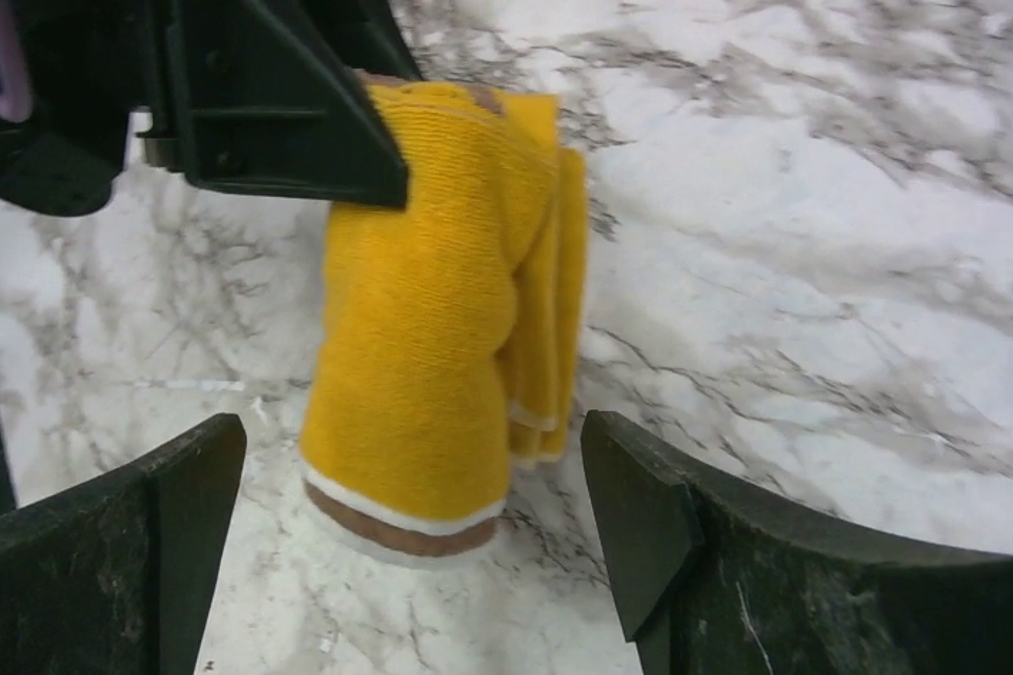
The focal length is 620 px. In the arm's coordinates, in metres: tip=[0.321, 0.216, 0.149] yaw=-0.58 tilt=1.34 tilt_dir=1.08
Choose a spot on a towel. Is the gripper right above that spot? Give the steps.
Towel: pixel (440, 403)
Spot straight below the gripper: (444, 445)
Offset right in the picture ≈ 0.001 m
Offset up in the picture ≈ 0.011 m
Picture right, in the arm's axes = (cos(yaw), sin(yaw)) = (cos(-0.58), sin(-0.58)) = (0.836, -0.548)
Picture up, in the arm's axes = (-sin(yaw), cos(yaw)) = (0.548, 0.836)
Move = offset right × picture right + offset up × picture up = 0.001 × (0.836, -0.548) + 0.011 × (0.548, 0.836) = (0.007, 0.009) m
Goal = tip + move = (0.321, 0.216) + (0.007, 0.009) = (0.328, 0.225) m
Distance to move = √(0.007² + 0.009²) = 0.011 m
Lined up (within 0.02 m)? 0.011 < 0.02, so yes
